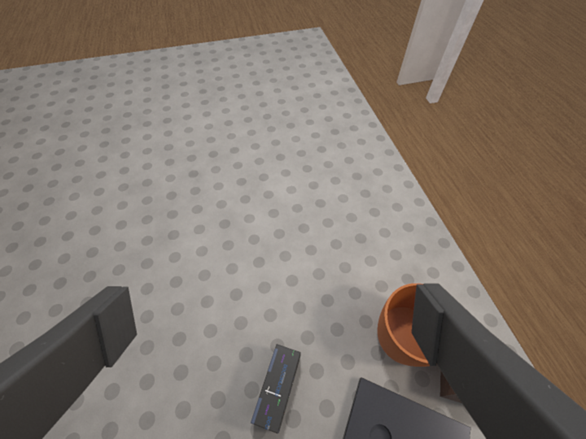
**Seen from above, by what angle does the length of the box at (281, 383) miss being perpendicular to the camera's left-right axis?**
Roughly 18 deg.

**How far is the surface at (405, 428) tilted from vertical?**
Roughly 90 deg.

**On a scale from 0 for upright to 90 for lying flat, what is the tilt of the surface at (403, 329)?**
Roughly 90 deg.

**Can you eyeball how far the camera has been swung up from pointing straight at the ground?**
Roughly 33 deg.

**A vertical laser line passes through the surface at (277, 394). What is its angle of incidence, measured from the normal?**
Roughly 0 deg.

